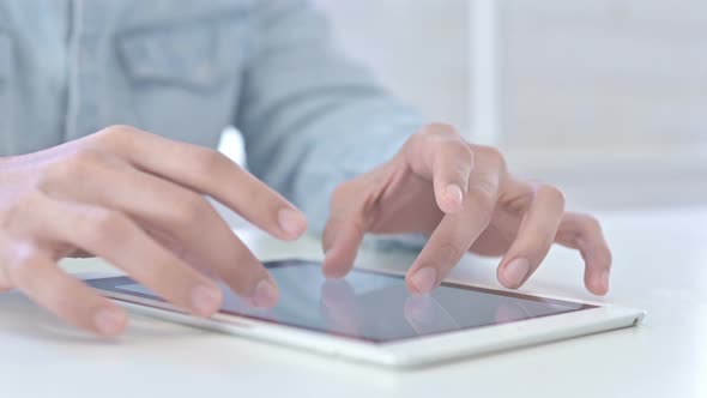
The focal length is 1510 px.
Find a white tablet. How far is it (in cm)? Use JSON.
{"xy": [384, 318], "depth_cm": 68.7}
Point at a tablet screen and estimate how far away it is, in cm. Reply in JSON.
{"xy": [372, 303], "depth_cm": 73.4}
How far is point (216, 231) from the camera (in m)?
0.709
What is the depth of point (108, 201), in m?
0.704
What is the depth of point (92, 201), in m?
0.705
